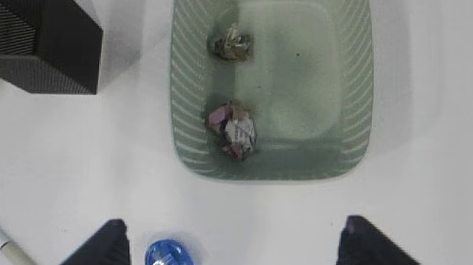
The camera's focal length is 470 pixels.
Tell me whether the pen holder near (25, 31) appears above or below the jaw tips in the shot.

above

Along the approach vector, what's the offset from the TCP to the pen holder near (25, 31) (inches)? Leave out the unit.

14.6

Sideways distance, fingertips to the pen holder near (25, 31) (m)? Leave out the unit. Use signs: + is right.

-0.196

